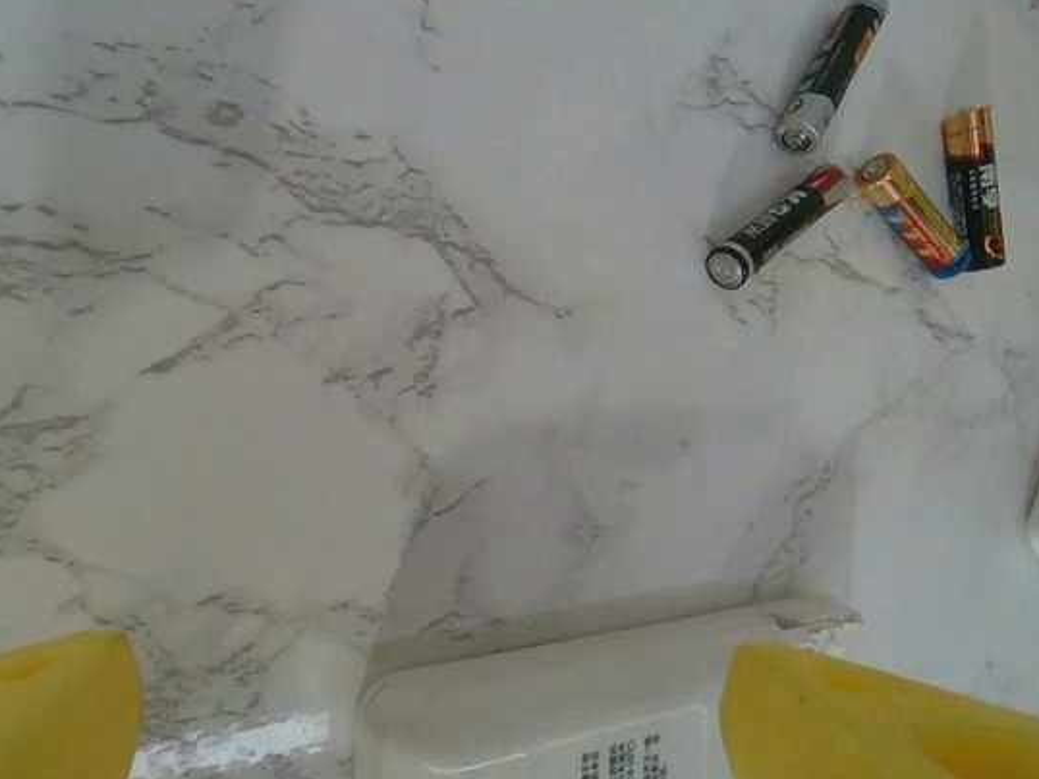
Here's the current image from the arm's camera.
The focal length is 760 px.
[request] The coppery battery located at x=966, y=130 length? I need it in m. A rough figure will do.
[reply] 0.04 metres
